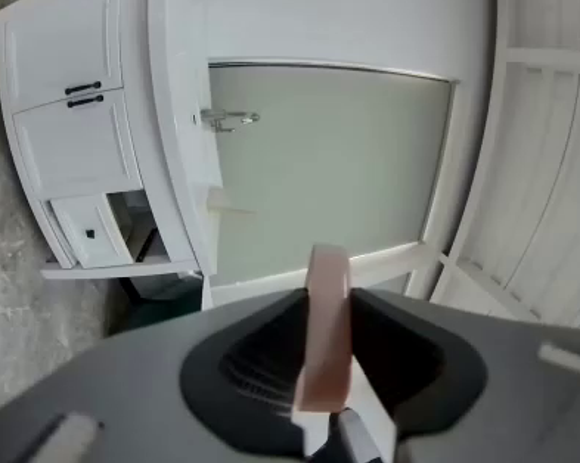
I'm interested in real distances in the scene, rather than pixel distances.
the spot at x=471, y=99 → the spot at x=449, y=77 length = 27 centimetres
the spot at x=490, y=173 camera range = 135 centimetres
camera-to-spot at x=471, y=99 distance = 113 centimetres
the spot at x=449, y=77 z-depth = 106 centimetres
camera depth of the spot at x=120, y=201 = 86 centimetres
